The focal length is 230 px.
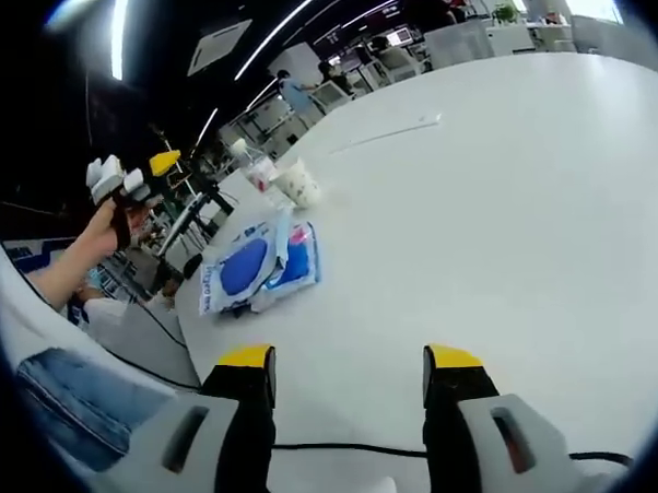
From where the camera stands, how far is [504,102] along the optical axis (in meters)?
0.26

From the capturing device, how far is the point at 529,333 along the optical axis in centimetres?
9.9

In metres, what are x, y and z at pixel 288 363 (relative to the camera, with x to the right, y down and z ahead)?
(-0.043, 0.119, 0.213)

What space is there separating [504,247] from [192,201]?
0.84 metres

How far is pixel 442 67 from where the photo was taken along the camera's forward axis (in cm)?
99.2

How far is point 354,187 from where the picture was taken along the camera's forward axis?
0.36m

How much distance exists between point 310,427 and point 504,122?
1.455 ft

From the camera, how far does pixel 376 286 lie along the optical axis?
0.692 ft

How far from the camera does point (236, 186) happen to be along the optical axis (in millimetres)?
2159

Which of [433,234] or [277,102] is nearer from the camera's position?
[433,234]

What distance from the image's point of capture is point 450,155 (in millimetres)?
265

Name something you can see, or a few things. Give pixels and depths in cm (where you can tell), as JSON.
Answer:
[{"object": "packet", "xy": [257, 267], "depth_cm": 30.1}, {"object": "cup", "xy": [298, 185], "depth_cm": 38.3}, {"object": "cable", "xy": [347, 445]}]

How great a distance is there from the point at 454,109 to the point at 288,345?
0.48m

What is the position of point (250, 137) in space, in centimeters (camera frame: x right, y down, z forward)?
(-192.7, -263.3, 494.0)

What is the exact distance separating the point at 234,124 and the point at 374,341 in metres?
6.03

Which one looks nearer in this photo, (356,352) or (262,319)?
(356,352)

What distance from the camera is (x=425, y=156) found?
11.67 inches

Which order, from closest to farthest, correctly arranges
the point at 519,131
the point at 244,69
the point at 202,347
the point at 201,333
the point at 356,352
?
1. the point at 356,352
2. the point at 519,131
3. the point at 202,347
4. the point at 201,333
5. the point at 244,69
